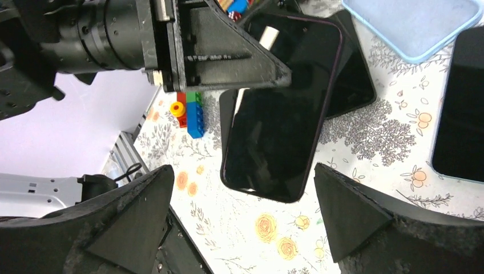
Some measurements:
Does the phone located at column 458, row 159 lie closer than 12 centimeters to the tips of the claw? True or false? False
